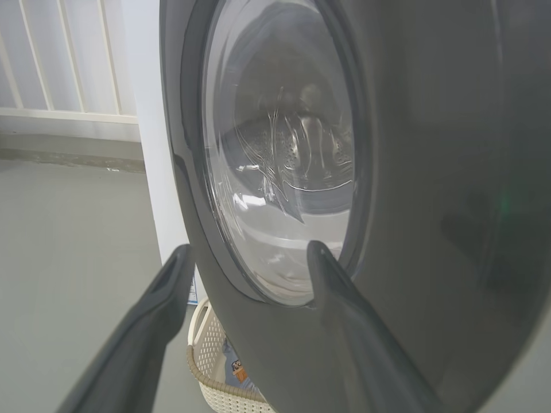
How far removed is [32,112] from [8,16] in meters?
0.367

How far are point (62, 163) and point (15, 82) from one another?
14.32 inches

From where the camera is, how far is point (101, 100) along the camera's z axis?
43.03 inches

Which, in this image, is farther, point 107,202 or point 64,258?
point 107,202

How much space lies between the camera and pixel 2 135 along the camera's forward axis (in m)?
1.213

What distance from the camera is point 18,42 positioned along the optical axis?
970 mm

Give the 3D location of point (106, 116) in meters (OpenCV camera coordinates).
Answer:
(-0.698, -0.370, 1.117)

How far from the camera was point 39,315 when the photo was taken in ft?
1.944

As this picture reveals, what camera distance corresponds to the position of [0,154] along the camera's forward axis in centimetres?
118.5

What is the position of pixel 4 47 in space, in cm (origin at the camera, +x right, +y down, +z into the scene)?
(-104.9, -62.0, 97.7)

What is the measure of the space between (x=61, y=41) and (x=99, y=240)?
30.95 inches

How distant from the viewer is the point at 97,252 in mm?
780

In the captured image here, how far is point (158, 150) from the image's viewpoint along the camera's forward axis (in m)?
0.464

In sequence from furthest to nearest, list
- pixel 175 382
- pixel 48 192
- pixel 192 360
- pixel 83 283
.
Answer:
pixel 48 192 → pixel 83 283 → pixel 175 382 → pixel 192 360

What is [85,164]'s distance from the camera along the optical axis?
3.948 feet

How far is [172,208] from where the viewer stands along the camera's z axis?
0.514 metres

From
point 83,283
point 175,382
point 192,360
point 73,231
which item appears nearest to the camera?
point 192,360

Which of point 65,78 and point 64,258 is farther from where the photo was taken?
point 65,78

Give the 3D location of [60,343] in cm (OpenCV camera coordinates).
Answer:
(-43.9, 28.2, 54.7)

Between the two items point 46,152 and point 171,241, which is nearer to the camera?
point 171,241

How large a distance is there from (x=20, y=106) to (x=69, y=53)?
1.172 ft

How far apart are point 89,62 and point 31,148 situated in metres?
0.484

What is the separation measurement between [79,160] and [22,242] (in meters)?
0.514
